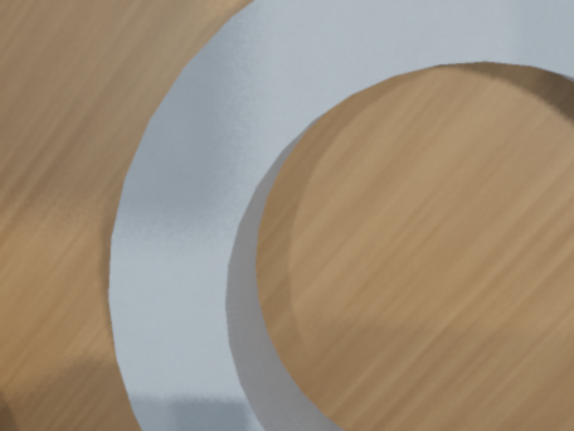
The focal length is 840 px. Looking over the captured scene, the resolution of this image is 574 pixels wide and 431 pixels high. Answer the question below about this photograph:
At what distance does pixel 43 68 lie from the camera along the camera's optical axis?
154mm

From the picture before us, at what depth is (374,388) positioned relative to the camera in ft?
0.512

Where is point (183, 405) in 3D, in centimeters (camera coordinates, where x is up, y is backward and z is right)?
(-3.1, -13.6, -1.7)

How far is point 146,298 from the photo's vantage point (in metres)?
0.134

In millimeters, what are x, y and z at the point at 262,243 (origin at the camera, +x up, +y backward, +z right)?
(-5, -154, -4)

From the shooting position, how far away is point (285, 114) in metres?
0.124

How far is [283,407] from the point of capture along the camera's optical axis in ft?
0.482

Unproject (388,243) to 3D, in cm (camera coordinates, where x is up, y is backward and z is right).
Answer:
(-0.5, -15.0, 1.8)

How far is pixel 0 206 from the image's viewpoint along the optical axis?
0.527ft

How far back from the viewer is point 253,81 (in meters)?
0.124

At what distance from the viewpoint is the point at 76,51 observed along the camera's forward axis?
152 millimetres

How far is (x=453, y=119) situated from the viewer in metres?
0.144
